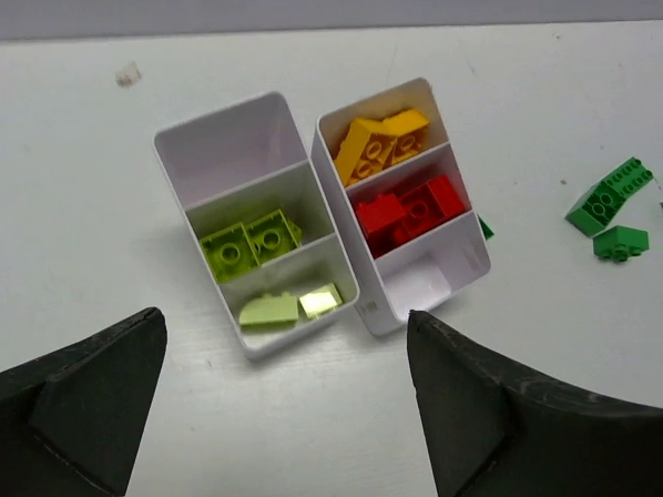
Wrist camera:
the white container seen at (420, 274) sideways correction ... right by 117 mm
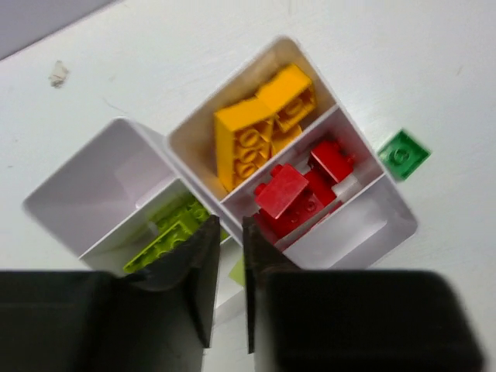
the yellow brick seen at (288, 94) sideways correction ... right by 34 mm
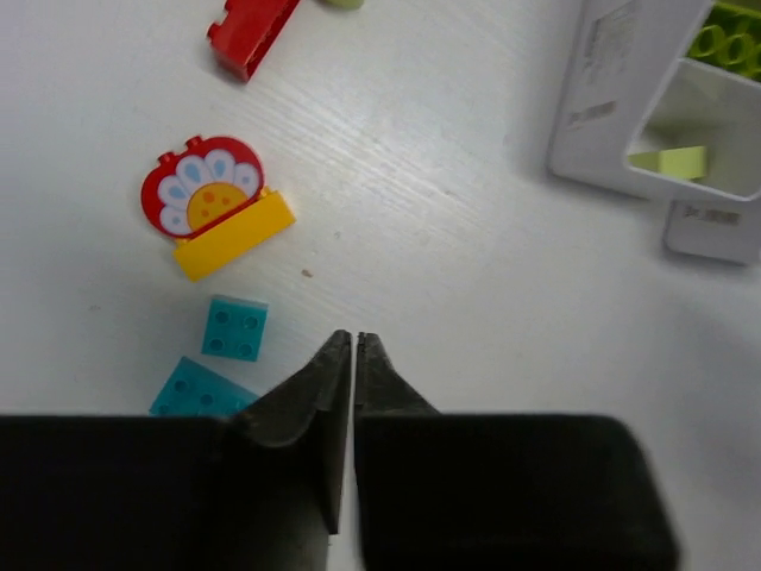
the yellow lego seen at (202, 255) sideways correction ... left by 83 mm
